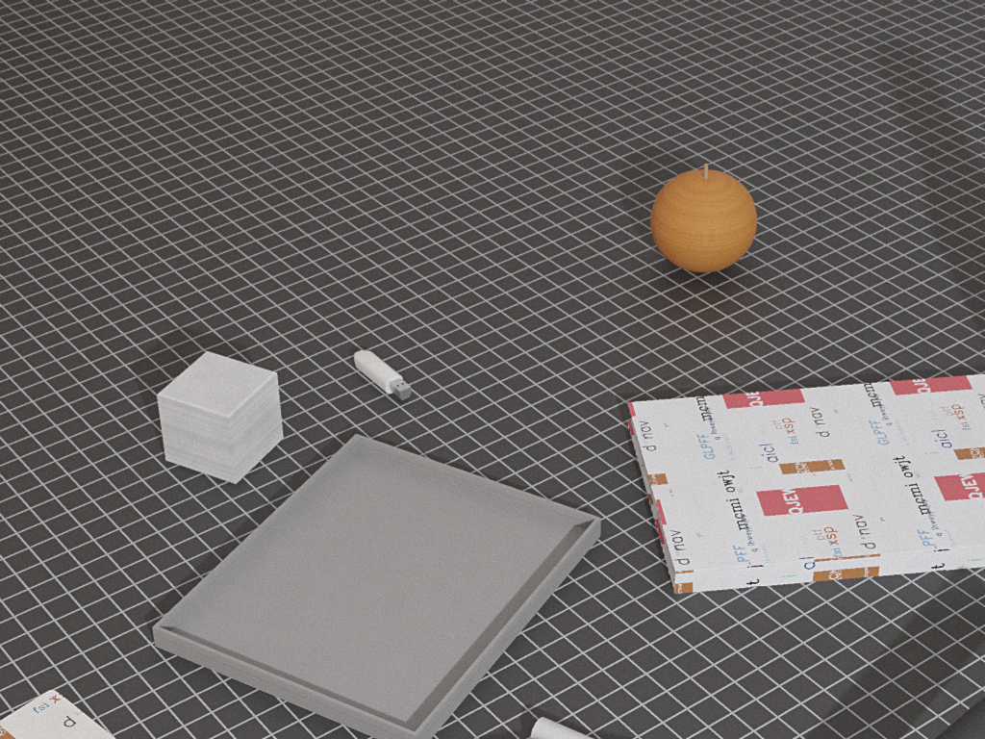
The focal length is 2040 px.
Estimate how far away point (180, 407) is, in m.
1.158
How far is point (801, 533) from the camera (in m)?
1.102
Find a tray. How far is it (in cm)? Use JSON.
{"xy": [380, 589], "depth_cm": 108.9}
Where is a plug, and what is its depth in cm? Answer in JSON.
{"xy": [382, 374], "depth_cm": 124.0}
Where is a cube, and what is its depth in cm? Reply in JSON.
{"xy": [220, 417], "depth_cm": 114.5}
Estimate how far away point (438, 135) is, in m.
1.513
